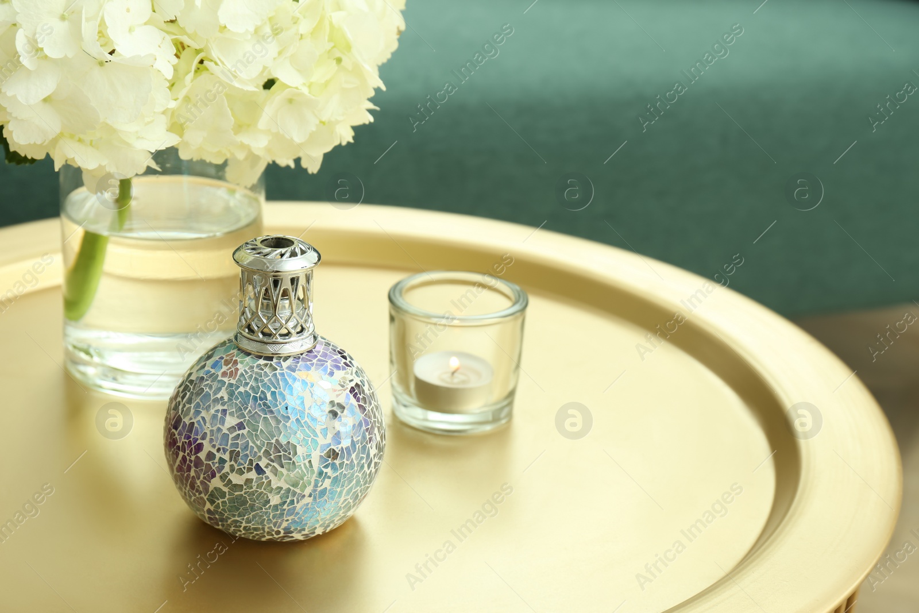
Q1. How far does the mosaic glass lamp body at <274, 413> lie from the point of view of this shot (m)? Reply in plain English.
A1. The mosaic glass lamp body at <274, 413> has a depth from the camera of 0.573 metres.

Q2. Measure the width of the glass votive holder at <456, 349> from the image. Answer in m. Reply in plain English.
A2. The glass votive holder at <456, 349> measures 0.065 metres across.

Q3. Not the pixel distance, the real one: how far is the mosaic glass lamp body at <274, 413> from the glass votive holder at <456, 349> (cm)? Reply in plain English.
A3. Between the mosaic glass lamp body at <274, 413> and the glass votive holder at <456, 349>, the distance is 15.2 centimetres.

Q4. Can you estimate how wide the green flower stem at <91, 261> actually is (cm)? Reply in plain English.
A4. A gripper closing on the green flower stem at <91, 261> needs an opening of about 1.4 centimetres.

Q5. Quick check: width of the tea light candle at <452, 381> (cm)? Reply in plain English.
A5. Side to side, the width of the tea light candle at <452, 381> is about 3.8 centimetres.

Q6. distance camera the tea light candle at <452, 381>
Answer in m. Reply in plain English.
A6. The tea light candle at <452, 381> has a depth from the camera of 0.700 metres.

